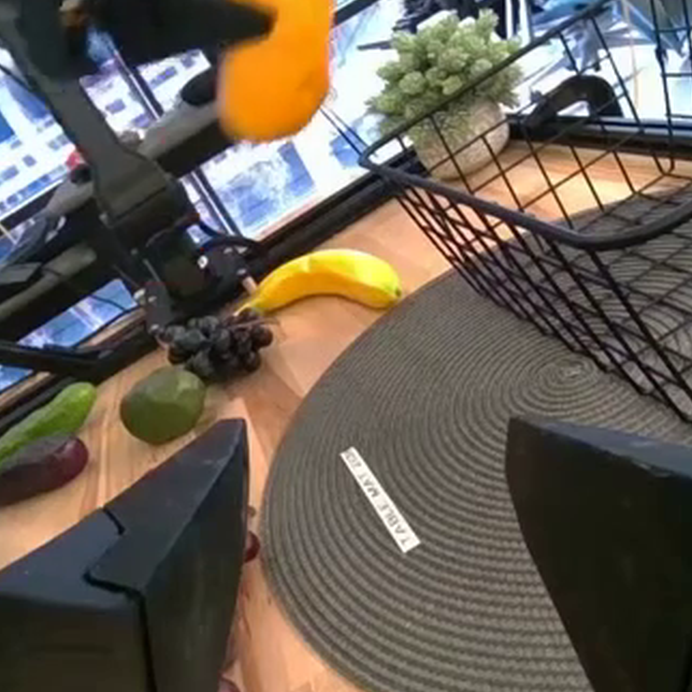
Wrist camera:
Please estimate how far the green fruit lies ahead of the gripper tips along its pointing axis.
38.1 cm
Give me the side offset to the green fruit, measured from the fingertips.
left 12.8 cm
